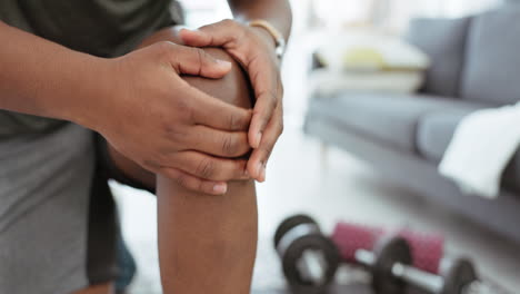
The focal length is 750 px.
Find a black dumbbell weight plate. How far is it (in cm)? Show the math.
Location: (291, 225)
Endpoints: (275, 236), (309, 216)
Size in pixels = √((309 - 275)² + (236 - 216)²) = 39 px
Physical size ≈ 12.5 cm
Distance from the camera = focal length · physical size / size in pixels = 750 · 12.5 / 39 = 240.4 cm
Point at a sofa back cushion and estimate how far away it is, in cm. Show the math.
Location: (441, 51)
Endpoints: (437, 19), (447, 96)
Size in pixels = √((447 - 437)² + (96 - 19)²) = 78 px
Physical size ≈ 37.0 cm
Distance from the camera = focal length · physical size / size in pixels = 750 · 37.0 / 78 = 355.8 cm
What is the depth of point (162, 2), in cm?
177.7
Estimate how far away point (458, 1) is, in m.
4.919
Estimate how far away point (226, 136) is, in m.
1.439
